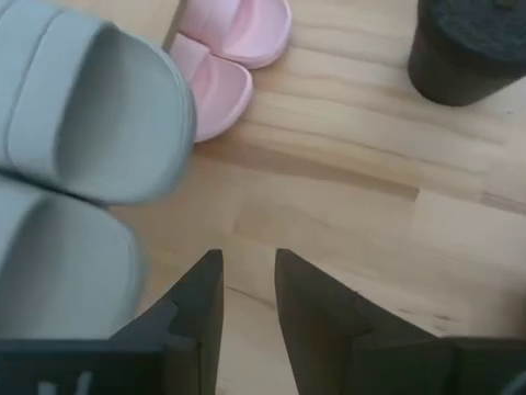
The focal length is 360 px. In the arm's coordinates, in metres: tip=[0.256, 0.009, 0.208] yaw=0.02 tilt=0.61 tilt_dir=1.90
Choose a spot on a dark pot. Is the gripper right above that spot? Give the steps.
Dark pot: pixel (486, 44)
Where the gripper would land: (281, 272)
Gap right in the image ~ 0.154 m
Gap up in the image ~ 0.161 m
Image right, in the arm's axes = (cos(yaw), sin(yaw)) = (cos(0.02), sin(0.02)) = (1.000, 0.020)
Image up, in the arm's axes = (-sin(yaw), cos(yaw)) = (-0.020, 1.000)
Move = gap right * image right + gap up * image up = 0.154 * (1.000, 0.020) + 0.161 * (-0.020, 1.000) = (0.151, 0.164) m
Target = tip + move = (0.256, 0.009) + (0.151, 0.164) = (0.407, 0.173) m
Length of the move = sqrt(0.151**2 + 0.164**2) = 0.223 m
Lined up (within 0.02 m)? 0.223 >= 0.02, so no
